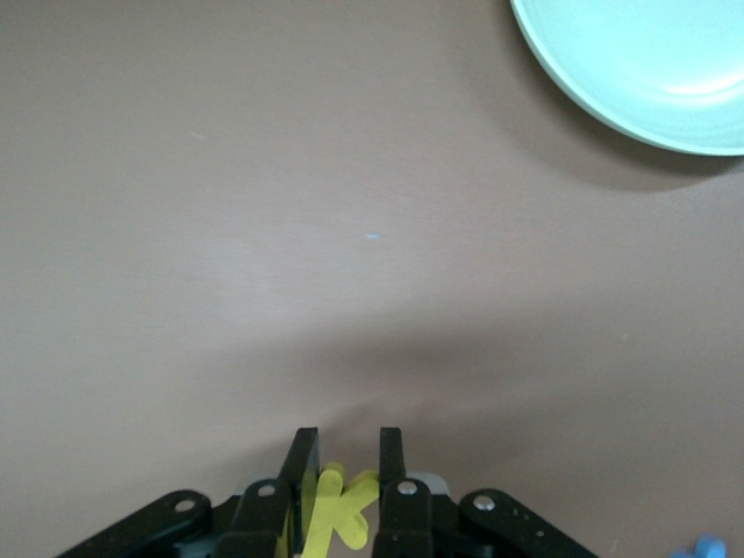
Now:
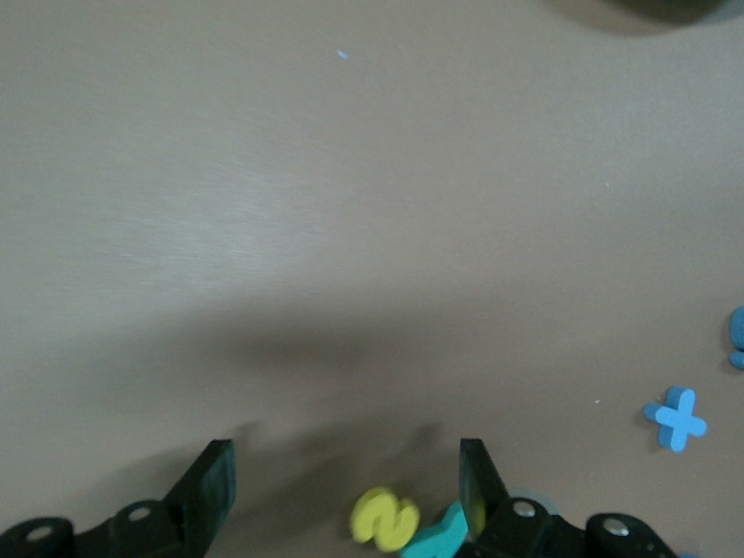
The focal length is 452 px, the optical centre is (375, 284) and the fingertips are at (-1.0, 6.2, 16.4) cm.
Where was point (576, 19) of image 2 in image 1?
[595, 180]
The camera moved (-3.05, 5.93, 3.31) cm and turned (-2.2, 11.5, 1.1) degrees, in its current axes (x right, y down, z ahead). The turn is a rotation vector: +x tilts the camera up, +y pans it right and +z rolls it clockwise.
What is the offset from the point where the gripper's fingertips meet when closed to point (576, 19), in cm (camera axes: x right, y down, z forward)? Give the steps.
Match in image 1: (595, 180)
Lens distortion: small
With the camera's turn undone = (595, 180) rotated by (2.2, -11.5, -1.1) degrees = (491, 167)
Disparity in y = 167 - 19 = 148 px
Pixels from centre = 167 - 284 = -117 px
Depth = (focal length * move down - pixels from centre * move ahead) / disparity = (452 * 5.93 - (-117) * 3.31) / 148 = (2680.36 - (-387.27)) / 148 = 3067.63 / 148 = 20.7 cm
Right of the camera ≈ 9.3 cm
Down from the camera ≈ -12.3 cm
From the fingertips = (right, down, depth) - fingertips = (9.3, -12.3, 20.7) - (-1.0, 6.2, 16.4) = (10.3, -18.5, 4.3) cm
Between the fingers? no
